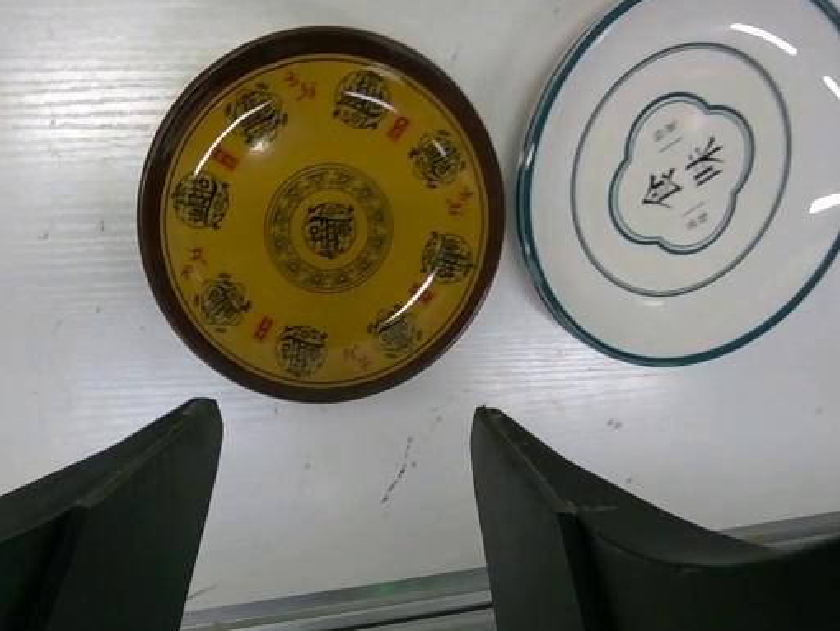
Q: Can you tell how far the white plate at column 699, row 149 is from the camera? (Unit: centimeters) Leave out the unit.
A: 30.4
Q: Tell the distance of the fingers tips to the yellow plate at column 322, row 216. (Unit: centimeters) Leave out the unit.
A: 14.2
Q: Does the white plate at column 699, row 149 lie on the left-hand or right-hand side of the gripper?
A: right
